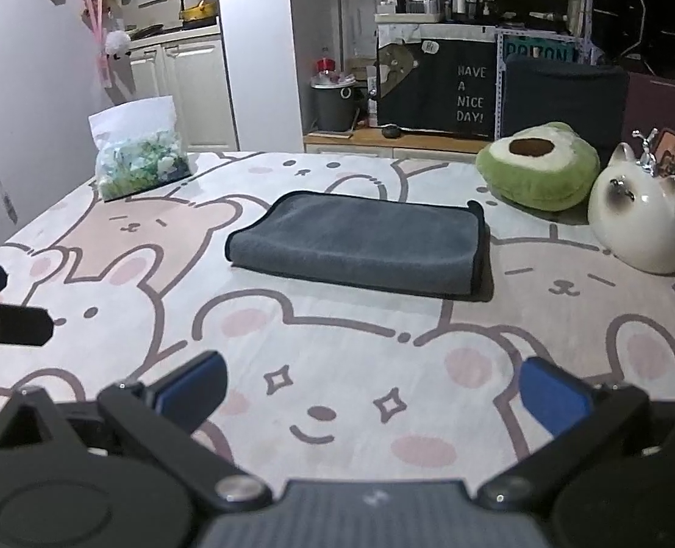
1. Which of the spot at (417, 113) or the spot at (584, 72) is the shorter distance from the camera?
The spot at (584, 72)
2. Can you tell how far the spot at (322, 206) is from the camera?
About 24.8 in
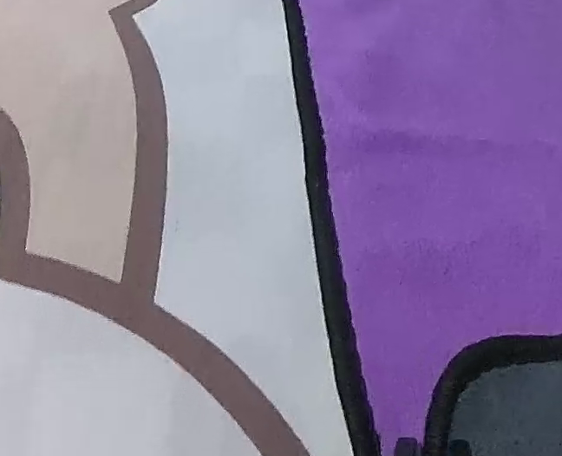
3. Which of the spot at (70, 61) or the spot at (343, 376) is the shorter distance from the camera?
The spot at (343, 376)
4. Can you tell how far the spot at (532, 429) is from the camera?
About 6.1 in
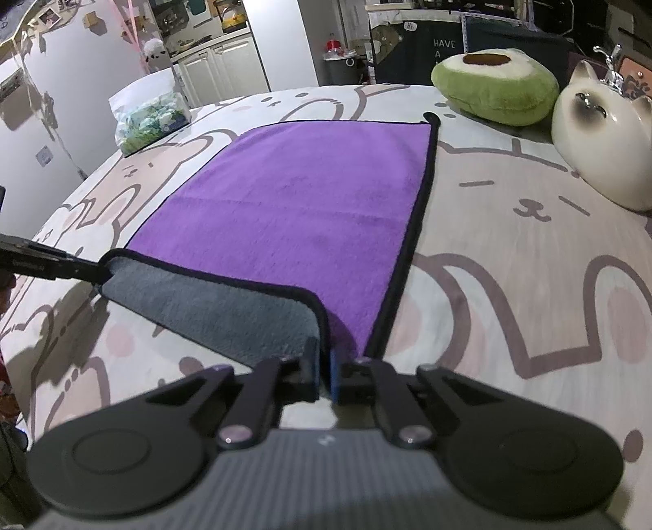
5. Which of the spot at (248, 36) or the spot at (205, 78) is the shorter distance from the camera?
The spot at (248, 36)
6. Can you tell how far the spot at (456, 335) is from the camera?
About 6.4 in
